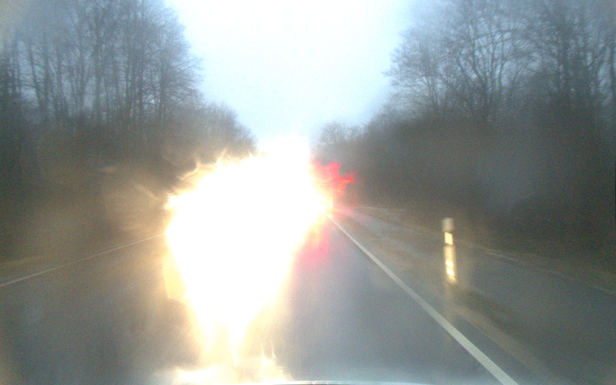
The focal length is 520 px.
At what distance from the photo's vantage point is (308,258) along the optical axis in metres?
23.6

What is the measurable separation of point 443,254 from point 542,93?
16727 millimetres

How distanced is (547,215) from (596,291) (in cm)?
2062

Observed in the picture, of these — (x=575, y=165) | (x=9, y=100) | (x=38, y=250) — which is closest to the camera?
(x=38, y=250)

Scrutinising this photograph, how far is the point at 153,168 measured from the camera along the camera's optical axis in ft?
153

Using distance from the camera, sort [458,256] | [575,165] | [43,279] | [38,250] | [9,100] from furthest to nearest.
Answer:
[9,100] → [575,165] → [38,250] → [43,279] → [458,256]

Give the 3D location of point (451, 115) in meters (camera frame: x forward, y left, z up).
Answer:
(33.90, -9.07, 4.61)

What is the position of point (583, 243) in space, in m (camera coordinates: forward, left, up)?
(21.68, -11.32, -2.14)

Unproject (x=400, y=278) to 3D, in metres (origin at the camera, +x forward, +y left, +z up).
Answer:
(9.22, -1.55, -1.51)

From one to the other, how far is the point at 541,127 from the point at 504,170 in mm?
9177

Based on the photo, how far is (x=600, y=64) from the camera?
72.4ft

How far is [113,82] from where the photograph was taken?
32.7 meters

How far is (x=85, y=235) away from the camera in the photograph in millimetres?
28330

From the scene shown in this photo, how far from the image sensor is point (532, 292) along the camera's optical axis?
8664 mm

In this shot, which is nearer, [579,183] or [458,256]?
[458,256]

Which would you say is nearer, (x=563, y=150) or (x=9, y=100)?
(x=563, y=150)

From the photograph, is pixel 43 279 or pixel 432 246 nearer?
pixel 432 246

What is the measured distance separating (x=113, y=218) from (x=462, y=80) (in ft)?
72.0

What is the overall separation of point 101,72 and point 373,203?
34826 millimetres

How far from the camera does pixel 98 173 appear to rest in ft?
116

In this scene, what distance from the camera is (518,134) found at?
916 inches

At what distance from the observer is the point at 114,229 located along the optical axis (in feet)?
92.8

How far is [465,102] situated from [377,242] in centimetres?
1974
